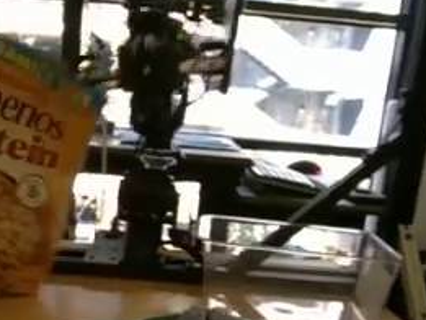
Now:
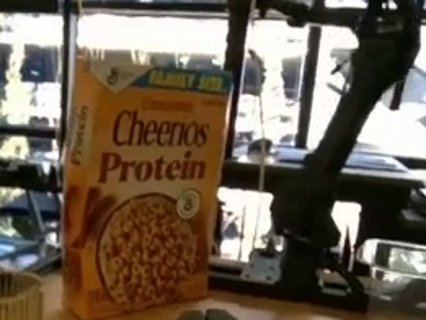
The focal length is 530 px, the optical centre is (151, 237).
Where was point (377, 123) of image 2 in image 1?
[216, 105]
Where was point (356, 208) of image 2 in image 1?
[196, 186]
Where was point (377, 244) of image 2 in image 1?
[211, 219]
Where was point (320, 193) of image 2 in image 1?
[161, 173]
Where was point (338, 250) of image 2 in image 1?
[184, 228]
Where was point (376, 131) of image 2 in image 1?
[217, 114]
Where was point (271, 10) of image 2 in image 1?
out of view
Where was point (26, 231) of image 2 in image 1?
out of view
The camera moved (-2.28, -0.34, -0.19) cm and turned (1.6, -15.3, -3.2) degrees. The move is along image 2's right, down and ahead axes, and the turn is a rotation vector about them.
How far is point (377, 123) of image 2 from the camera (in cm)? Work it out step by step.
Match in image 1: (216, 105)
Lens distortion: small
Corrected for the turn = (216, 105) rotated by (-1.6, 15.3, 3.2) degrees = (375, 120)
Shift in y = 120 - 123 = -3 px, too small to triangulate
Depth by eye ~ 336.6 cm
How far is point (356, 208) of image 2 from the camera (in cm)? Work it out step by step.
Match in image 1: (196, 186)
Lens distortion: small
Corrected for the turn = (196, 186) rotated by (-1.6, 15.3, 3.2) degrees = (348, 205)
Shift in x = 348 - 356 = -8 px, too small to triangulate
Depth by eye ~ 107.9 cm
